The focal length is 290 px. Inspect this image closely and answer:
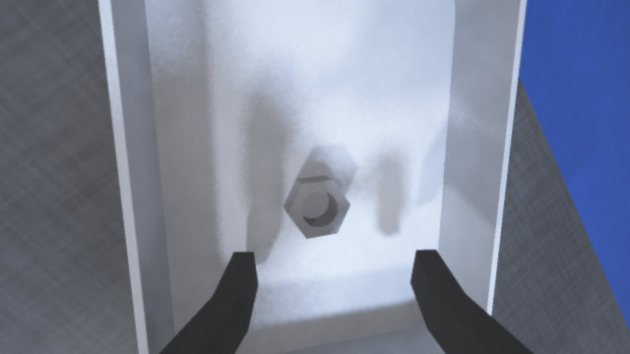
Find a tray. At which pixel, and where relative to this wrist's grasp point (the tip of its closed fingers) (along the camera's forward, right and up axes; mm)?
(306, 113), offset (5, -13, 71)

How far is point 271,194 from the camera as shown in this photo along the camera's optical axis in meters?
0.14

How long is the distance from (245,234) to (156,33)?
0.09 m

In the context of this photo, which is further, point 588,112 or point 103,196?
point 588,112

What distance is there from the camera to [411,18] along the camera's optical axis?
143 mm

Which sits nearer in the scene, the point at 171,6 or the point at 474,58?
the point at 171,6

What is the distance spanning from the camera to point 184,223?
13.2cm

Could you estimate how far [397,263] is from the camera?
6.48 inches

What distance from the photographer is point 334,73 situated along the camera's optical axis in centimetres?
13.8

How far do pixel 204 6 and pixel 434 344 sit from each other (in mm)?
197

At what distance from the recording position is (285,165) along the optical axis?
14.0cm

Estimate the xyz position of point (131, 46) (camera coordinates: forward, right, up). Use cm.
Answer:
(9.8, -6.1, 4.3)

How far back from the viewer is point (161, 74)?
0.12 m

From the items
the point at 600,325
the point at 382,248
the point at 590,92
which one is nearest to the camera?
the point at 382,248

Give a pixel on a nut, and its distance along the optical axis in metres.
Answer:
(328, 217), 0.141 metres

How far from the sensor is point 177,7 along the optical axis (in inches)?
4.65

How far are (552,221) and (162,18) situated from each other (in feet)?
0.81

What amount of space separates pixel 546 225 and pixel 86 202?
0.847ft

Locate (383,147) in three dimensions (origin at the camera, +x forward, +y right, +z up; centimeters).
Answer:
(15.1, 3.5, 1.5)
